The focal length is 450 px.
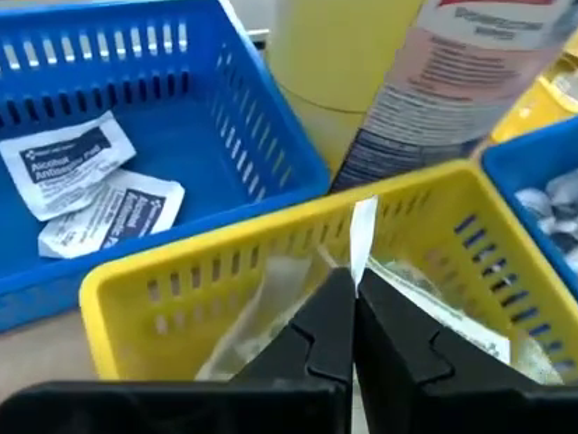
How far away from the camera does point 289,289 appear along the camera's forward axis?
0.543ft

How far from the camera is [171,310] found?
0.160 metres

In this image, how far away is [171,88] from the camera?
0.753 feet

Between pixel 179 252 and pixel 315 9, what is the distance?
0.286ft

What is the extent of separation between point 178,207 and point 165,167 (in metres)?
0.025

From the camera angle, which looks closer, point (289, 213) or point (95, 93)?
point (289, 213)

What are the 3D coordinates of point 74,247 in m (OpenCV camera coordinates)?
(-0.086, 0.012, 0.185)

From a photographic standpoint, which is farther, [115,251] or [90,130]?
[90,130]

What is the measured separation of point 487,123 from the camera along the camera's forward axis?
160 millimetres

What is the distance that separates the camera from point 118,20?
0.193 meters

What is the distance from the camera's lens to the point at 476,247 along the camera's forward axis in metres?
0.184

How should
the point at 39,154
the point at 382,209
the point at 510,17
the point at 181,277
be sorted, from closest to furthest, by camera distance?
the point at 510,17 → the point at 181,277 → the point at 382,209 → the point at 39,154

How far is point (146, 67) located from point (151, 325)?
4.79 inches

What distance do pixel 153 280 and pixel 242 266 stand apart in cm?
3.1

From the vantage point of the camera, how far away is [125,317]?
5.67 inches

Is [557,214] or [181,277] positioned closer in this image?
[181,277]

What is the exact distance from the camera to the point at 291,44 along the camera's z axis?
163 millimetres

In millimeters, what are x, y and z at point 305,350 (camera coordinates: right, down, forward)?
(3, 19, 66)

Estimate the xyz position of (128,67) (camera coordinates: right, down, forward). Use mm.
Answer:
(-74, -69, 211)

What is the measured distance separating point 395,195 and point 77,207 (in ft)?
0.431

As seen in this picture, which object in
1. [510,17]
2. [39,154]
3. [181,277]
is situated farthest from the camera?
[39,154]

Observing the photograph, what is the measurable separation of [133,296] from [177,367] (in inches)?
1.83

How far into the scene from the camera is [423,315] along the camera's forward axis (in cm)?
7.8
